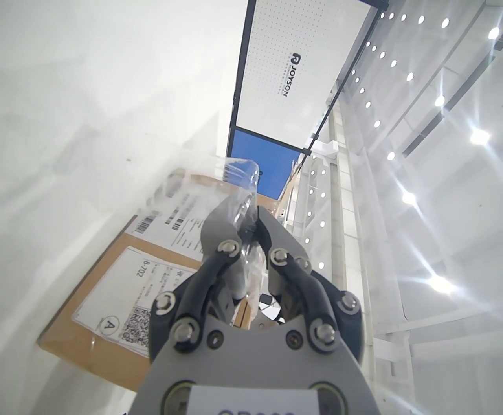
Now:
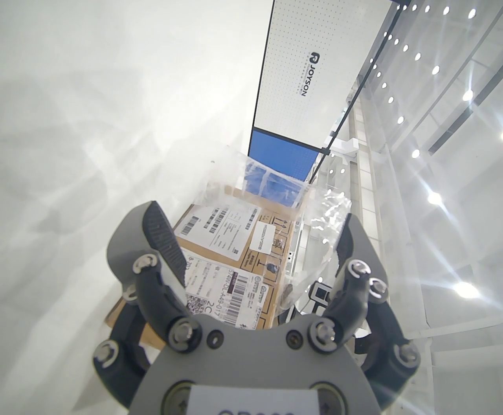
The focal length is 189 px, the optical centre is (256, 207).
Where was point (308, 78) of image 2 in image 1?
[289, 79]
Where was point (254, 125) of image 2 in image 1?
[236, 124]
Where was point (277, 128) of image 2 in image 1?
[259, 128]
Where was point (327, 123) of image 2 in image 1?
[309, 124]
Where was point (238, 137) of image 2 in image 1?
[217, 127]
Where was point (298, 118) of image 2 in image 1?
[280, 119]
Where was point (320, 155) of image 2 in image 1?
[302, 155]
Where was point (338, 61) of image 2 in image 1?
[318, 63]
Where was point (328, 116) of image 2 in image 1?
[309, 117]
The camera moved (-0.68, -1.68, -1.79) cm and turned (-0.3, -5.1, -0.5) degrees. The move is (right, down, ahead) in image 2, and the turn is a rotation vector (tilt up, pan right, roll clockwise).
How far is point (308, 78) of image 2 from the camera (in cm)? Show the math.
Match in image 1: (289, 79)
Lens distortion: small
Without the rotation = (289, 79) rotated by (0.3, 5.1, 0.5) degrees = (308, 75)
Disparity in y = 75 - 78 = -3 px, too small to triangulate
Depth by eye ~ 187.6 cm
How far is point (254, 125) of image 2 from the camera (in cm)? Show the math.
Match in image 1: (236, 124)
Lens distortion: small
Without the rotation = (236, 124) rotated by (0.3, 5.1, 0.5) degrees = (254, 123)
Disparity in y = 123 - 125 = -2 px, too small to triangulate
Depth by eye ~ 243.2 cm
